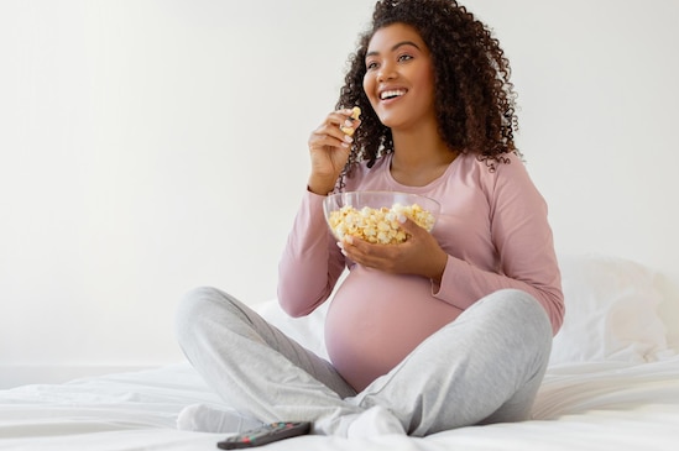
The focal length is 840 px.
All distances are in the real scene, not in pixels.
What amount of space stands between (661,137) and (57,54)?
1782 millimetres

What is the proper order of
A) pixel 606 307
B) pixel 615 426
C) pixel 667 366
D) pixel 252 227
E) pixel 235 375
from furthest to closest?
pixel 252 227, pixel 606 307, pixel 667 366, pixel 235 375, pixel 615 426

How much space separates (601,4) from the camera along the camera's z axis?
7.84 ft

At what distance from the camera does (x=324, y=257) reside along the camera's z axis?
158 cm

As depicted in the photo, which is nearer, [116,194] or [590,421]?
[590,421]

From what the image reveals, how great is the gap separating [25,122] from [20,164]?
13 cm

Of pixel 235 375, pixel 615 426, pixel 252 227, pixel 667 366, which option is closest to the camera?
pixel 615 426

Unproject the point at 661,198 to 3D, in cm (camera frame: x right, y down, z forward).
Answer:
(89, -8, 233)

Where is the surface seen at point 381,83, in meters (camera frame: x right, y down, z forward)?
(0.08, -0.27, 1.62)

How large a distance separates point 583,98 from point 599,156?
17 cm

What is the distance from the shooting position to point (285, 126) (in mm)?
2494

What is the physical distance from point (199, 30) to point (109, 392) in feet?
4.34

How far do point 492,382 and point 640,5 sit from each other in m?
1.67

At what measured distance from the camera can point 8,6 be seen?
8.42ft

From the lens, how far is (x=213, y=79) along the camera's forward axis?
2.53 meters

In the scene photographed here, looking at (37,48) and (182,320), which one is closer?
(182,320)

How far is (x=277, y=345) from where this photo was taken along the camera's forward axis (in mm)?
1360

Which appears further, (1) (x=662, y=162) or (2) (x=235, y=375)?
(1) (x=662, y=162)

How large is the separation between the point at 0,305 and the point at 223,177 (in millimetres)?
769

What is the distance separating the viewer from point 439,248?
1.34 metres

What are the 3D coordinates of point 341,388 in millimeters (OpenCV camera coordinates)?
(4, 275, 1427)

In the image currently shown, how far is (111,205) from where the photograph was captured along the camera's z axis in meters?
2.52

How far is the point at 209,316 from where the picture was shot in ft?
4.14
